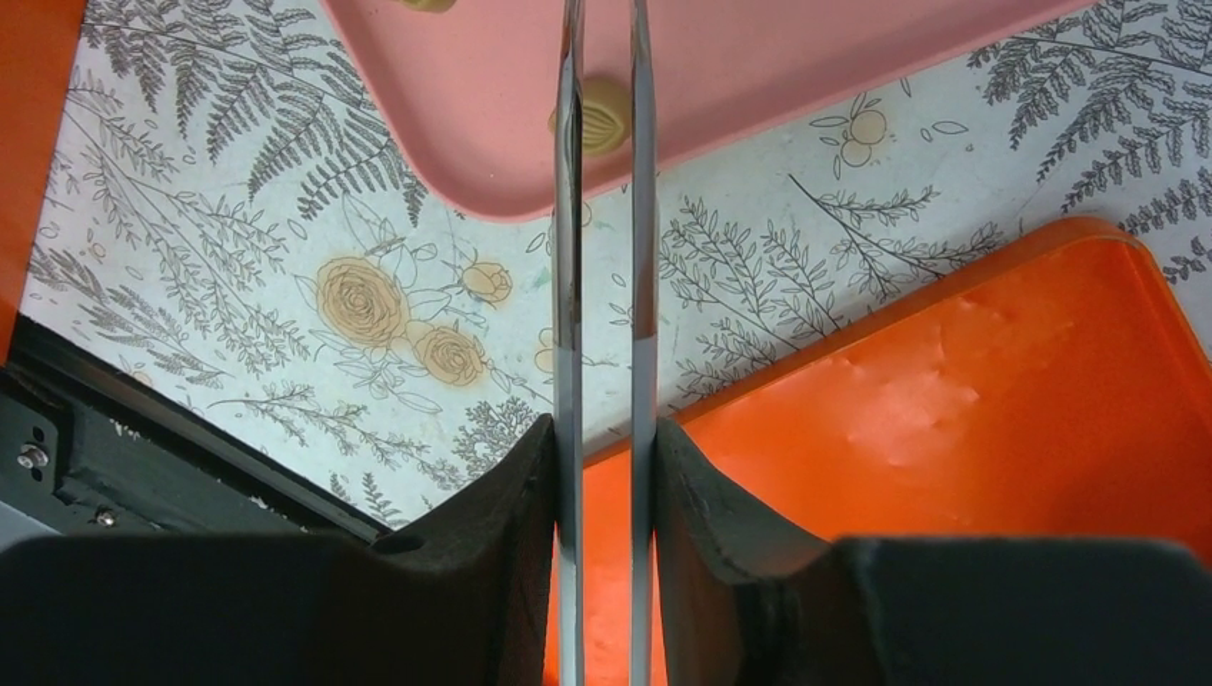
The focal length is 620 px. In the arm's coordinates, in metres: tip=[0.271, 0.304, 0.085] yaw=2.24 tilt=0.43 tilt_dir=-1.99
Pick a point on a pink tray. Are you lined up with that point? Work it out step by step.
Pink tray: at (759, 60)
Spot straight below the gripper: (657, 295)
Offset right in the image ≈ 0.028 m
Offset up in the image ≈ 0.076 m
Image right, in the arm's axes = (cos(yaw), sin(yaw)) = (cos(2.24), sin(2.24)) = (-0.620, 0.784)
Image up, in the arm's axes = (-sin(yaw), cos(yaw)) = (-0.784, -0.620)
Move = offset right * image right + offset up * image up = 0.028 * (-0.620, 0.784) + 0.076 * (-0.784, -0.620) = (-0.077, -0.025) m
Target = tip + move = (0.271, 0.304) + (-0.077, -0.025) = (0.194, 0.279) m
Distance to move = sqrt((-0.077)^2 + (-0.025)^2) = 0.081 m
Lined up (within 0.02 m)? 0.081 >= 0.02, so no
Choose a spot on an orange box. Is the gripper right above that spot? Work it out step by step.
Orange box: at (39, 50)
Spot straight below the gripper: (657, 295)
Offset right in the image ≈ -0.211 m
Offset up in the image ≈ 0.079 m
Image right, in the arm's axes = (cos(yaw), sin(yaw)) = (cos(2.24), sin(2.24)) = (-0.620, 0.784)
Image up, in the arm's axes = (-sin(yaw), cos(yaw)) = (-0.784, -0.620)
Move = offset right * image right + offset up * image up = -0.211 * (-0.620, 0.784) + 0.079 * (-0.784, -0.620) = (0.069, -0.214) m
Target = tip + move = (0.271, 0.304) + (0.069, -0.214) = (0.340, 0.090) m
Distance to move = sqrt(0.069^2 + (-0.214)^2) = 0.225 m
Lined up (within 0.02 m)? 0.225 >= 0.02, so no
